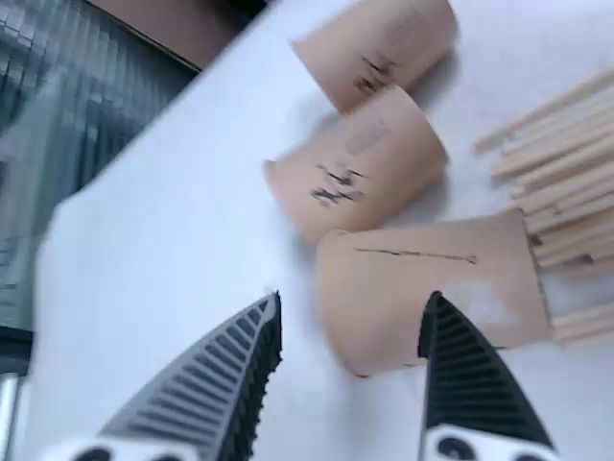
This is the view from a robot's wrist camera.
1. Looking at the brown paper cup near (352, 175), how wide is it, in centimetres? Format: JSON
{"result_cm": 5.4}
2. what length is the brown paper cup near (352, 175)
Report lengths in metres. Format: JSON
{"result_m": 0.081}
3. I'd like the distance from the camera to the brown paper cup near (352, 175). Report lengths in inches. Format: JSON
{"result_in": 8.4}
